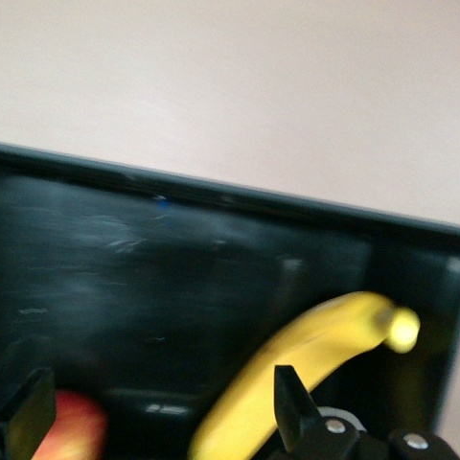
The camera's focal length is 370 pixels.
**How far do you have to raise or lower the gripper, in its own frame, to point straight at the apple seen at column 72, row 426?**
2.8 inches down

**How far left or right should I steer the arm to line up with the apple seen at column 72, row 426?**
2.7 inches left

**How far does the hand need to go straight ahead to be even with the apple seen at column 72, row 426?**
2.9 inches

